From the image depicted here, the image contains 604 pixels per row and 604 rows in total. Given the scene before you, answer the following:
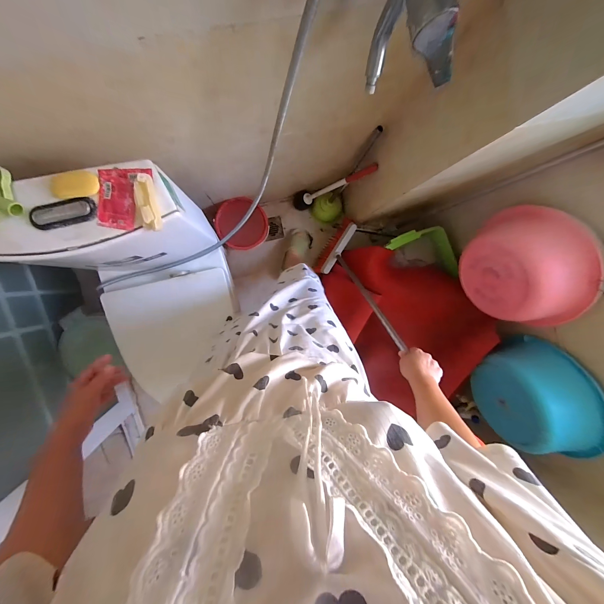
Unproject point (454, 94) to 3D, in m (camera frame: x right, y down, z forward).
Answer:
(0.315, -0.428, 0.527)

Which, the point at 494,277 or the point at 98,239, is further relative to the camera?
the point at 494,277

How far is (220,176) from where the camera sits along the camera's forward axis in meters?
0.91

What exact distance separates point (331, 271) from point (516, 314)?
697 millimetres

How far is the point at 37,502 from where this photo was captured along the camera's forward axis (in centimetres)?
32.4

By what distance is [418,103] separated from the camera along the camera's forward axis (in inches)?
24.68

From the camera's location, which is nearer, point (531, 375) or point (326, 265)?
point (531, 375)

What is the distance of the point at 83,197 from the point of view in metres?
0.45

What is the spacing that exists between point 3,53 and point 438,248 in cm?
140.7

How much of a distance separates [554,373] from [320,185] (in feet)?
3.65

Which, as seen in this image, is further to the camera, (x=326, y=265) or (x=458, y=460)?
(x=326, y=265)

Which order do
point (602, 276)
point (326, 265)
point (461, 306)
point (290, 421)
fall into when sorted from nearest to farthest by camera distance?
point (290, 421)
point (602, 276)
point (461, 306)
point (326, 265)

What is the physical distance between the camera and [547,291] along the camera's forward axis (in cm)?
75.6

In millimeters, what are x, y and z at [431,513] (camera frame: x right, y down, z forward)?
(80, 130, 157)

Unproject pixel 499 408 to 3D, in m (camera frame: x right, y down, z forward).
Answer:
(0.767, 0.416, 0.993)

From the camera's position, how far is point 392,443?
0.20 meters

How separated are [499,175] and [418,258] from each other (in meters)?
0.57

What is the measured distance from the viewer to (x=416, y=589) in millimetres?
128

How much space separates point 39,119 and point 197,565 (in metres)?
0.72

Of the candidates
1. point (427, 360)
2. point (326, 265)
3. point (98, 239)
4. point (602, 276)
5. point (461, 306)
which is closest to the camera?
point (98, 239)

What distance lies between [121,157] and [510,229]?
1064 millimetres

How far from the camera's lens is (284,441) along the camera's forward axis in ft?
0.65

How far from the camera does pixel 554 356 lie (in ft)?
2.77
